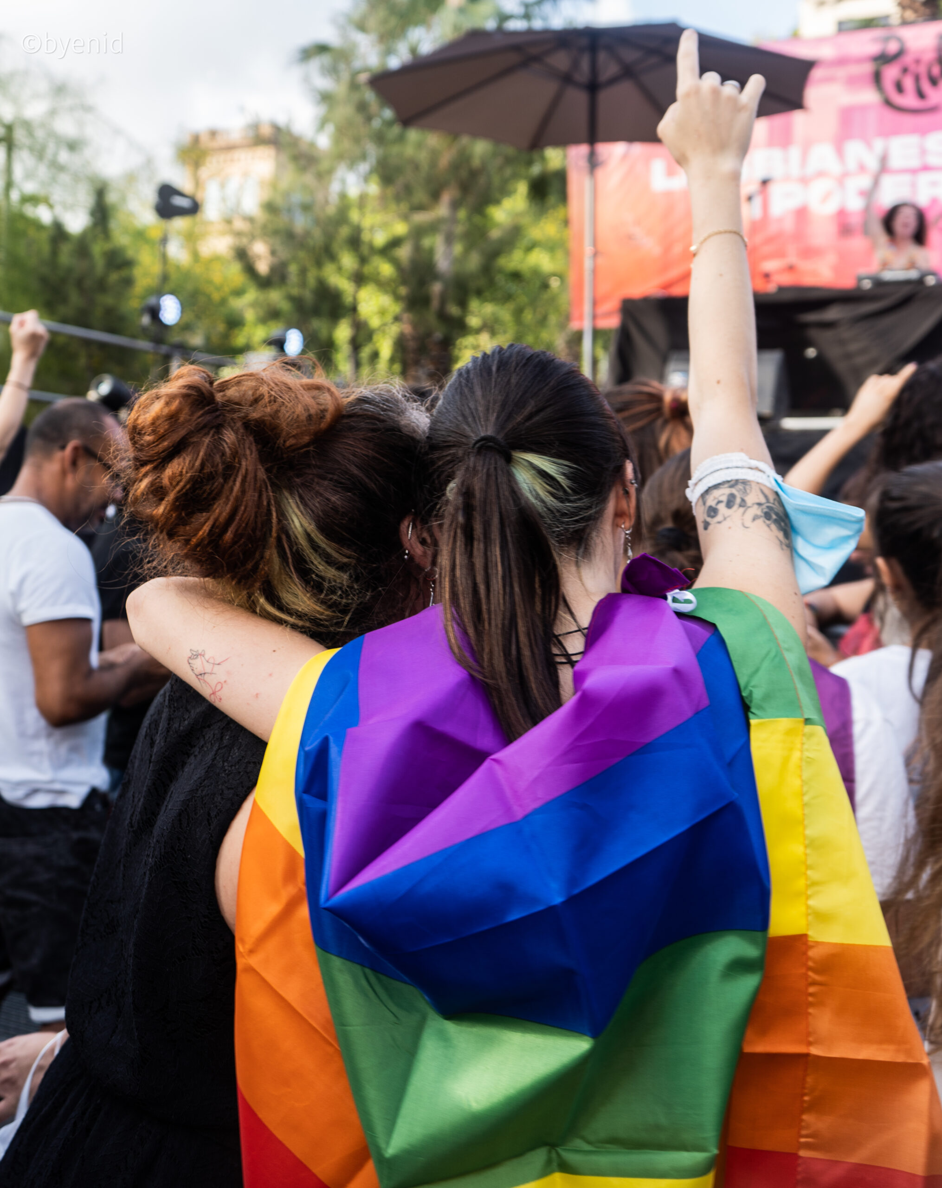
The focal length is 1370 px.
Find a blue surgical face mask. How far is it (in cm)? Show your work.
Position in the image: (819, 535)
Edges: (805, 491), (827, 584)
Apparent size = √((827 − 805)² + (584 − 491)²) = 96 px
Physical size ≈ 8.5 cm
Distance = focal length × physical size ÷ apparent size = 1370 × 8.5 ÷ 96 = 121.3 cm
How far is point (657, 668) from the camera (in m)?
1.05
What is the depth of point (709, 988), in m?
1.04
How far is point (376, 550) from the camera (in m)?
1.27
